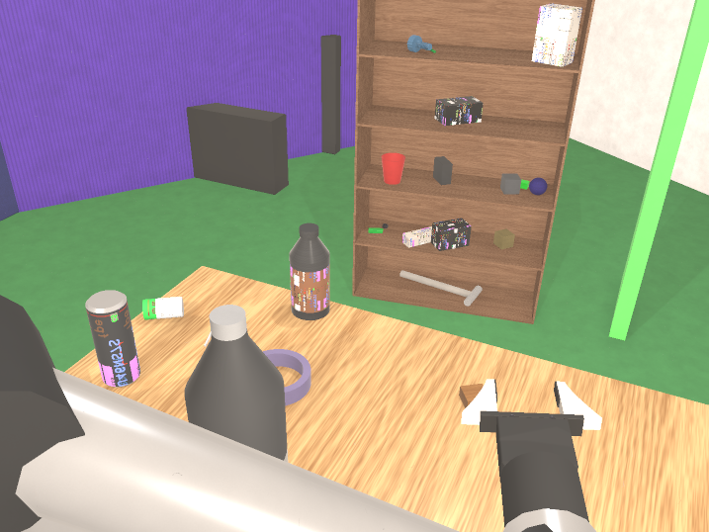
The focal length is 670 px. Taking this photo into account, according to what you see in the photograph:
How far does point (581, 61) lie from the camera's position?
185.7 centimetres

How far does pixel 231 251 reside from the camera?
2710 millimetres

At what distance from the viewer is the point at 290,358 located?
38.15 inches

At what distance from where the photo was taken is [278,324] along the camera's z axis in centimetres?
107.1

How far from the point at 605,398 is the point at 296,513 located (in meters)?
0.702

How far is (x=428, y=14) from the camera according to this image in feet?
6.855

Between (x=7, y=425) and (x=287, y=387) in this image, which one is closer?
(x=7, y=425)

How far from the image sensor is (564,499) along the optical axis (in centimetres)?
48.3

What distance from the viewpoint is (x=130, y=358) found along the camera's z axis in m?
0.920

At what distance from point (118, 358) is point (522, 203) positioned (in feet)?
5.006

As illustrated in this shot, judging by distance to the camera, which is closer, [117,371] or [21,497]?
[21,497]

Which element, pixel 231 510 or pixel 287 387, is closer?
pixel 231 510

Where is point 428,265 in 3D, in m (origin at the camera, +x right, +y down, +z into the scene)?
(0.280, -0.001, 2.536)

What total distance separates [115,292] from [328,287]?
33.3 cm

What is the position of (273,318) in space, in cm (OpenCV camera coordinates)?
(-13.2, 8.6, 108.4)

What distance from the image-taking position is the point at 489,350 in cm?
102.3

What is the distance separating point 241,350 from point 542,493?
0.259 metres
